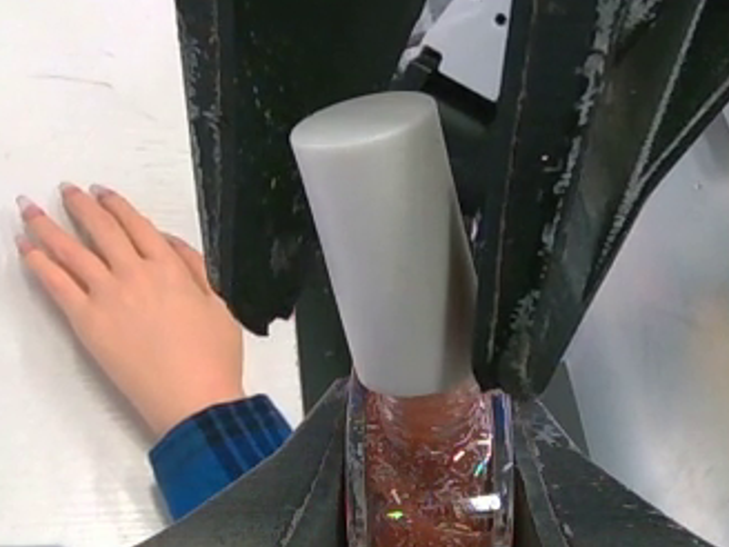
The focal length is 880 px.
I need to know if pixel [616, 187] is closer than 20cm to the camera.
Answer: yes
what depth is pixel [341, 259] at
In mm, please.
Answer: 95mm
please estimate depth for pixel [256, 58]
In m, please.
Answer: 0.095m
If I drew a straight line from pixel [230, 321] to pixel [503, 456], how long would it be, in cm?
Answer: 39.0cm
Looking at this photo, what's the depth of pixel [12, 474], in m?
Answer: 0.449m
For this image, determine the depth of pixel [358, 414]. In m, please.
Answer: 0.110m
